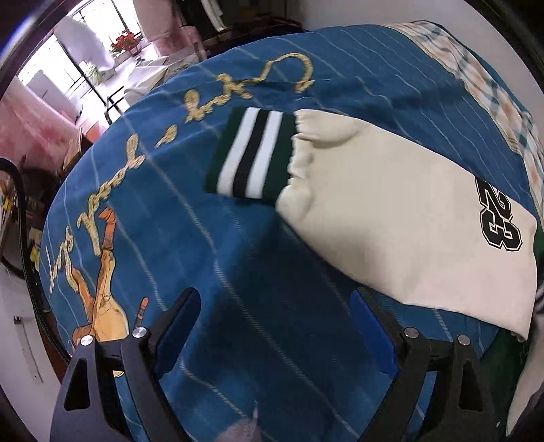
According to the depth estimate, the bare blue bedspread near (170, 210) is 160mm from the camera.
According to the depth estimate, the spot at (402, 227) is 151mm from the camera.
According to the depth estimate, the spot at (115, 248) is 151mm from the camera.
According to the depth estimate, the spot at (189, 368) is 126mm from the camera.
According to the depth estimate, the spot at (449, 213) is 151mm from the camera.
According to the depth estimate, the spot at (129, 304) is 141mm from the camera.
